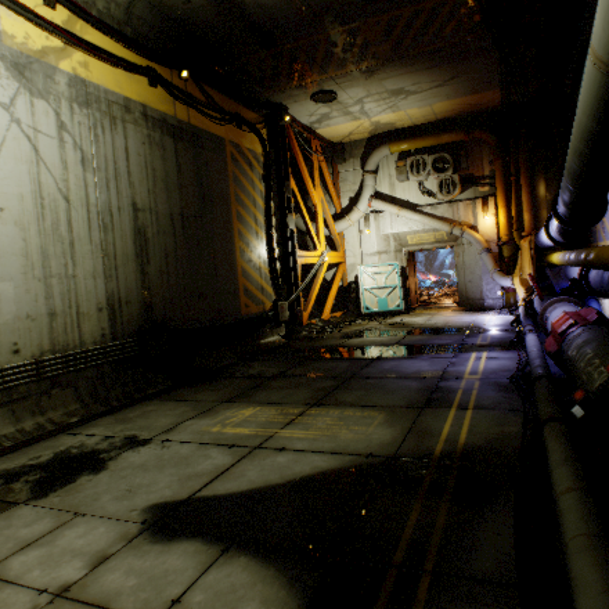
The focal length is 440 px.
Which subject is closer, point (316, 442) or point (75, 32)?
point (316, 442)

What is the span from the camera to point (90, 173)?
24.5 feet

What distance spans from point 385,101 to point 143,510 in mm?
13545

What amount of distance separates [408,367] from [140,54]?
7778 millimetres

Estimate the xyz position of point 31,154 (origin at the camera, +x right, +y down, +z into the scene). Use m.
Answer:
(-3.94, -2.20, 6.60)

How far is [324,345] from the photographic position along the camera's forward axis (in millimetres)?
11287

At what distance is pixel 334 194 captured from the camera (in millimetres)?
17661

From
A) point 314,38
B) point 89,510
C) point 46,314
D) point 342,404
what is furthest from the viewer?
point 314,38

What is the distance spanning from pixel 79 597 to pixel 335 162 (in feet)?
56.2

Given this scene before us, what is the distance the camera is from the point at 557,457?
3.17m

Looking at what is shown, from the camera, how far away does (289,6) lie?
8564 millimetres

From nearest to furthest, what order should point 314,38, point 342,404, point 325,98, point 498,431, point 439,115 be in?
1. point 498,431
2. point 342,404
3. point 314,38
4. point 325,98
5. point 439,115

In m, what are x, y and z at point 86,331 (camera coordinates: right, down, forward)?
(-3.43, 0.40, 7.31)

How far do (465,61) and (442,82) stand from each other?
1263 millimetres

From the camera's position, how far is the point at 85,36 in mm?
7470

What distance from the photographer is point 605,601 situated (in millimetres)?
1827

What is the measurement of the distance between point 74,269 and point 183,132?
411 centimetres

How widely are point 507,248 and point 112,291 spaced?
12.8m

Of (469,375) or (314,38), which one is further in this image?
(314,38)

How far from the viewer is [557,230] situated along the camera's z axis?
6.10 m

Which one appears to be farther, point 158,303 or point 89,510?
point 158,303

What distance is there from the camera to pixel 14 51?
21.1ft

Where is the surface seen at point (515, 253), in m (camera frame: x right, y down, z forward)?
(7.47, -1.81, 15.07)
